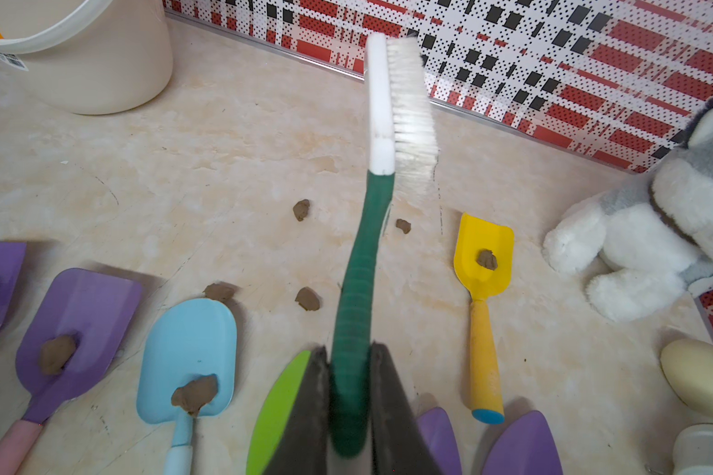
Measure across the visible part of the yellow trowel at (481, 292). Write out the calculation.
Actual size ~ 19.9 cm
Endpoints: (474, 417), (485, 221)
Size in the image = sqrt((485 - 474)**2 + (417 - 221)**2) = 196 px
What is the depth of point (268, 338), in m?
0.282
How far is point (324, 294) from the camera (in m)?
0.314
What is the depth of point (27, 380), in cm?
23.0
